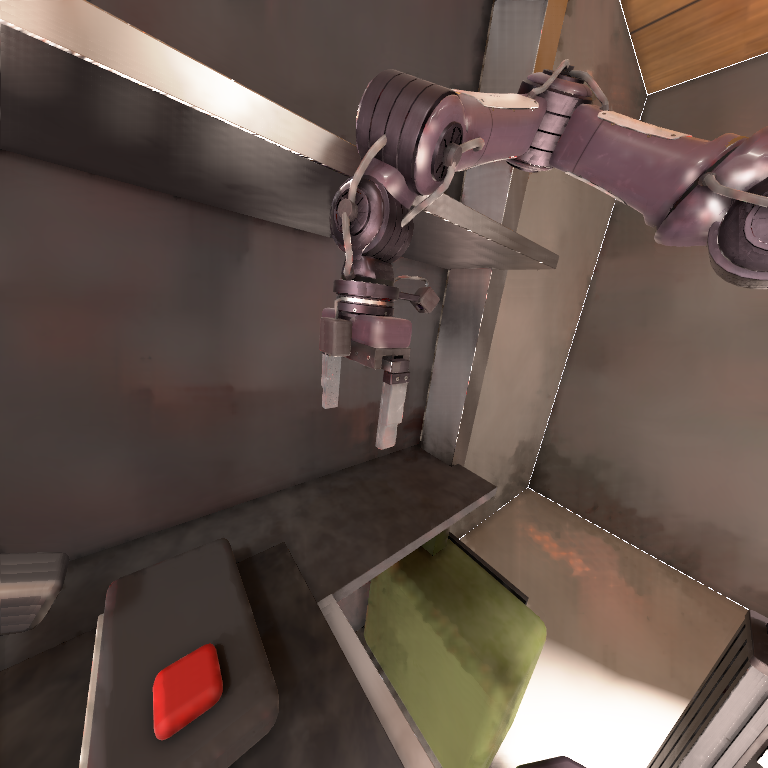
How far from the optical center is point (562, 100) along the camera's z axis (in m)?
0.338

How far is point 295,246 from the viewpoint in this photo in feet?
1.821

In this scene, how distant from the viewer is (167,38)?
37.6cm

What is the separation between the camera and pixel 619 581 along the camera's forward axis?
1.541 metres

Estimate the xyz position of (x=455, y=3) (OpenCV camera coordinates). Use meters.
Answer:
(0.160, -0.852, 0.621)

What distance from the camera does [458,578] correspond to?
926 millimetres

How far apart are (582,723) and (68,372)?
1.769 metres

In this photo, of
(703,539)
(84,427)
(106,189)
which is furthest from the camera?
(703,539)

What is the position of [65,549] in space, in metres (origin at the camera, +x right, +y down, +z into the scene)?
(-0.533, 0.277, 0.464)

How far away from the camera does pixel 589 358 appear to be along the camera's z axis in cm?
189.6

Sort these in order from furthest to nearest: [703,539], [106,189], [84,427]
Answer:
[703,539] → [84,427] → [106,189]

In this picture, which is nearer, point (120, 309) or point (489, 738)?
point (120, 309)

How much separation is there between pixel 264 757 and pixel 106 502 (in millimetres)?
444

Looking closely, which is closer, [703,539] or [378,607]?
[378,607]

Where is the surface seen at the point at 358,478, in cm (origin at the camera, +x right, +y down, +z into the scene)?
(-7.2, 26.6, 78.0)

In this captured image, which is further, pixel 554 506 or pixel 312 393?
pixel 554 506

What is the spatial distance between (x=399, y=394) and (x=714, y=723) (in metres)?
0.719

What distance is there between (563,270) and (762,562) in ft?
5.937

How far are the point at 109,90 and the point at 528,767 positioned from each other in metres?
1.388

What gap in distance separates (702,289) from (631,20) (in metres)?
1.275

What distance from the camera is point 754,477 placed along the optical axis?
4.629 ft

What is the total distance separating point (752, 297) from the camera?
4.474ft

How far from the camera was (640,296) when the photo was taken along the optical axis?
1.671 meters
